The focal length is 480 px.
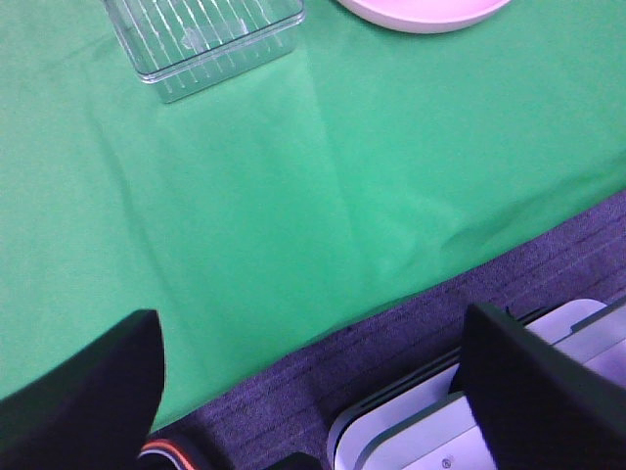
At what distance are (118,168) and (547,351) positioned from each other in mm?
342

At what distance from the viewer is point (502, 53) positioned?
0.418 m

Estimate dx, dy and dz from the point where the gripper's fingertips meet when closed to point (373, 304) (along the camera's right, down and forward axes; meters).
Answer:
(0.046, 0.035, 0.236)

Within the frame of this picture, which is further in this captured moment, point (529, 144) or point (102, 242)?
point (529, 144)

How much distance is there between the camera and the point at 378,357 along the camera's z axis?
101.7cm

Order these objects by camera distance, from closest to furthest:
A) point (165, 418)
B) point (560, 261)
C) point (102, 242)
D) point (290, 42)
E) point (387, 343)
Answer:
1. point (165, 418)
2. point (102, 242)
3. point (290, 42)
4. point (387, 343)
5. point (560, 261)

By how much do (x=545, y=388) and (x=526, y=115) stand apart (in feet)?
1.203

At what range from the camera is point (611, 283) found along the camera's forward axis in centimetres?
110.1

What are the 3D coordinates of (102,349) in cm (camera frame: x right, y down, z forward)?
(-4.1, 2.6, 9.5)

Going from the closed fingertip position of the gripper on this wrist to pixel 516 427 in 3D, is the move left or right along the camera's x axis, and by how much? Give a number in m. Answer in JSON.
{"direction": "right", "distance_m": 0.040}

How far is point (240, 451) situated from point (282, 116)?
0.791 m

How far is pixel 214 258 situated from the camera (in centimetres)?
35.6

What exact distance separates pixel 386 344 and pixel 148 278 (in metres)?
0.768

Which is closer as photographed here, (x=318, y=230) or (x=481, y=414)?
(x=481, y=414)

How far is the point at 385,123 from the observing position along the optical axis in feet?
1.294

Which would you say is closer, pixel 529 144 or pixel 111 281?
pixel 111 281

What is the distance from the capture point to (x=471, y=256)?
0.387 m

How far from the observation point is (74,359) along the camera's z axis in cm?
9.1

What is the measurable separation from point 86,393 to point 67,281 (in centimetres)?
29.7

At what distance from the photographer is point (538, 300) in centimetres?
107.8

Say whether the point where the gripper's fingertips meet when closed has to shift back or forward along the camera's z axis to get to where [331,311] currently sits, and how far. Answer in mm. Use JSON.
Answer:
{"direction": "forward", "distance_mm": 230}

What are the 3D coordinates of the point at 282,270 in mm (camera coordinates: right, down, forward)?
(-21, 42, 356)

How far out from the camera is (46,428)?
0.229 feet

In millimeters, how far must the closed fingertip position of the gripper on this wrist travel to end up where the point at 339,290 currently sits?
237

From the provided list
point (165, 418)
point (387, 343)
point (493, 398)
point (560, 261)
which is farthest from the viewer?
point (560, 261)

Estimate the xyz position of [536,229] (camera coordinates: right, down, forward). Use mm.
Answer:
(184, 13, 396)

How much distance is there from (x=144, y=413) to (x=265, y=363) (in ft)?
0.792
